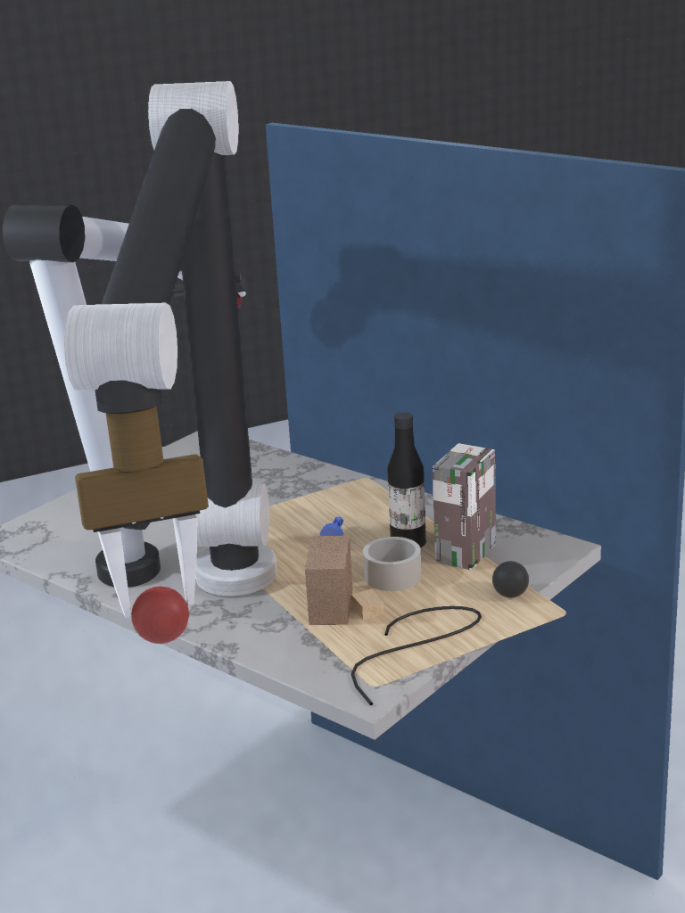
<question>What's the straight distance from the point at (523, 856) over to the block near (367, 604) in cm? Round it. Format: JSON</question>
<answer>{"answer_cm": 107}</answer>
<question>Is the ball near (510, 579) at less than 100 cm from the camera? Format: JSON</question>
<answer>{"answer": false}</answer>
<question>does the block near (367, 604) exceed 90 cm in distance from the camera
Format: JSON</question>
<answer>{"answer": true}</answer>
